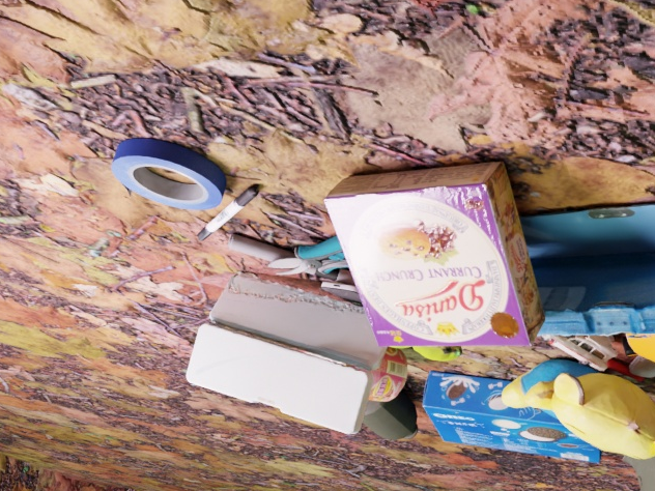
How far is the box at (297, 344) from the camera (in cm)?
97.7
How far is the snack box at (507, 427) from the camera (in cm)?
131.6
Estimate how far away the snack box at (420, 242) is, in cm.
75.9
